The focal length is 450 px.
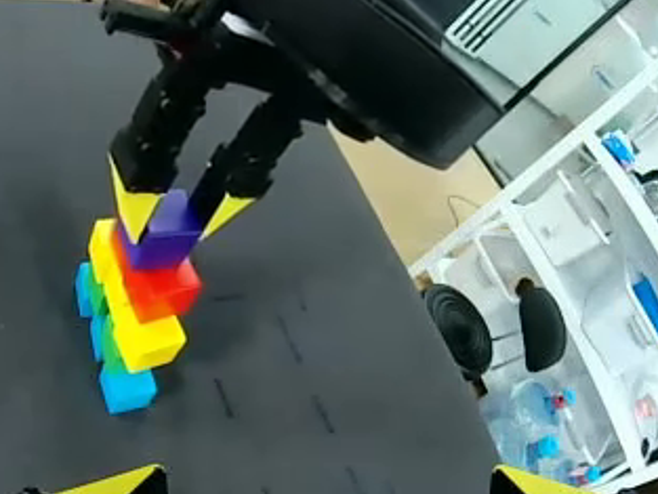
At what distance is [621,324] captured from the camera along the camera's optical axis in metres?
1.170

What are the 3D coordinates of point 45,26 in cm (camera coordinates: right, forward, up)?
(-37.7, 45.6, 31.4)

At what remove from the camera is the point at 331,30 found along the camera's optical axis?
0.105 meters

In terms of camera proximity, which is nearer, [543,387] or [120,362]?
[120,362]

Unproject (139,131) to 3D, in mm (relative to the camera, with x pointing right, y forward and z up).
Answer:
(-71, 156, 46)

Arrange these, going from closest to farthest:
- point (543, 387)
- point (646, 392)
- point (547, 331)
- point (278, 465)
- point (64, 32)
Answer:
point (278, 465) → point (64, 32) → point (547, 331) → point (543, 387) → point (646, 392)

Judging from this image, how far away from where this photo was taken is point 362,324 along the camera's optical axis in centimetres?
46.1

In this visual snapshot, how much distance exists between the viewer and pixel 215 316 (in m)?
0.366

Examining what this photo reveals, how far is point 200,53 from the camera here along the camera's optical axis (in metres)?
0.135

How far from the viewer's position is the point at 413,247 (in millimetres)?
2048

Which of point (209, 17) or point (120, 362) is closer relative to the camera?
point (209, 17)

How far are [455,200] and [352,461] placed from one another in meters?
2.420

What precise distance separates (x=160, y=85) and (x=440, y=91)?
9.9 centimetres

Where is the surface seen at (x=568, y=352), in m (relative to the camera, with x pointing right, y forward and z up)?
(0.925, 1.505, -0.379)

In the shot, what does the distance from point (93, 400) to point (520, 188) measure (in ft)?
4.910

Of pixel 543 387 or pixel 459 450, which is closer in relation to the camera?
pixel 459 450

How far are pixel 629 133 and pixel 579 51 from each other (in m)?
1.462

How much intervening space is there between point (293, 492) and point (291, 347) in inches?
5.15

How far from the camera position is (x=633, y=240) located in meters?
1.467

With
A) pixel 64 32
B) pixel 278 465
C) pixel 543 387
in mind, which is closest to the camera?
pixel 278 465

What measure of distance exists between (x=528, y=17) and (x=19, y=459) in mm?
3529

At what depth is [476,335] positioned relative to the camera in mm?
1281

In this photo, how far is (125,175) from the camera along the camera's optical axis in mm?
164
